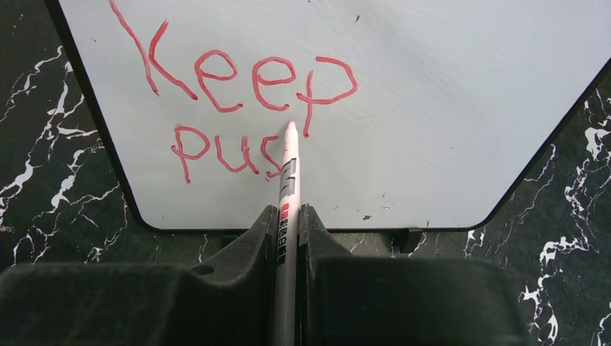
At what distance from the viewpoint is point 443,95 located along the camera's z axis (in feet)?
0.610

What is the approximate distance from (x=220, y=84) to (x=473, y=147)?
172mm

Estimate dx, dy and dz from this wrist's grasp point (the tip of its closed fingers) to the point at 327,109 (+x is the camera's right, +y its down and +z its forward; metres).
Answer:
(0.021, -0.057, 0.037)

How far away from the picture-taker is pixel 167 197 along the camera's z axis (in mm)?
223

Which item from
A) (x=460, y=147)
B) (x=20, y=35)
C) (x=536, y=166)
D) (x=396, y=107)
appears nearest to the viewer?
(x=396, y=107)

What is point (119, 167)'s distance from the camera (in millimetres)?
202

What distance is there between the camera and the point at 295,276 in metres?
0.116

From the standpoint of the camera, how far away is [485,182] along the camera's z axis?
9.52 inches

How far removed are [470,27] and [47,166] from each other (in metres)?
0.331

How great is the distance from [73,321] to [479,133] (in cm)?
23.0

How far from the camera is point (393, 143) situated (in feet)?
0.684

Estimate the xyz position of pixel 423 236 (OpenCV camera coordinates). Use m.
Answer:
(0.116, 0.060, 0.307)

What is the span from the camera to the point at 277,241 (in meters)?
0.127

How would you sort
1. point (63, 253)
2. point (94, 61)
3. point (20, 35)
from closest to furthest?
1. point (94, 61)
2. point (63, 253)
3. point (20, 35)

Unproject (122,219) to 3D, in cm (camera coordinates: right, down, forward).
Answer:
(-15.8, 3.7, 26.7)

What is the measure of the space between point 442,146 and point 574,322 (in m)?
0.271

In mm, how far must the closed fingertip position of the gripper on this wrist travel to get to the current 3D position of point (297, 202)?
9

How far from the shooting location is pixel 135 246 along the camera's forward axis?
26.5cm

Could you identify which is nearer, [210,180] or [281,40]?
[281,40]

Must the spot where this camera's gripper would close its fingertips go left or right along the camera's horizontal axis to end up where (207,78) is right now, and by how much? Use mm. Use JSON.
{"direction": "left", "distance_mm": 45}

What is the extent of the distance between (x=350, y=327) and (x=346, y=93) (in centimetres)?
16.3

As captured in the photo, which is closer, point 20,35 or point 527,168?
point 527,168

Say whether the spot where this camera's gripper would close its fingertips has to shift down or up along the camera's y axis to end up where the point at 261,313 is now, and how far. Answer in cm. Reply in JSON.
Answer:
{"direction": "down", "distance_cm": 1.9}

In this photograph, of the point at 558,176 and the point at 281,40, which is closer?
the point at 281,40

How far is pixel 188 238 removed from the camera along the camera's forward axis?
27.3 cm

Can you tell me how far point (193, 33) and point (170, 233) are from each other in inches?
7.17

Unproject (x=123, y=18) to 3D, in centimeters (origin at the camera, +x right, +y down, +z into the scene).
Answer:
(-8.4, -7.3, 14.3)
